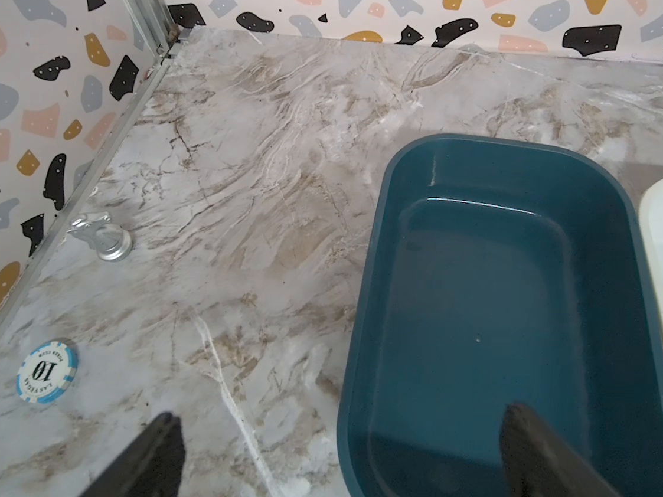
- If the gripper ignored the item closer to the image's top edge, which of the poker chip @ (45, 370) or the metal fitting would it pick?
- the poker chip
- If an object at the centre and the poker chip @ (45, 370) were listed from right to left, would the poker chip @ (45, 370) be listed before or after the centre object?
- after
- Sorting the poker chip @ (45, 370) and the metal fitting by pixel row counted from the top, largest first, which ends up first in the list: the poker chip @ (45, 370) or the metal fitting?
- the poker chip
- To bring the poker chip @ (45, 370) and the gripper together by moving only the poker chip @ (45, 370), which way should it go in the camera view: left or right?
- right
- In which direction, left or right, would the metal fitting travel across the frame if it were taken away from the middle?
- left
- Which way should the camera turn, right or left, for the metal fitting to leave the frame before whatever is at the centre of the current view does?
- right
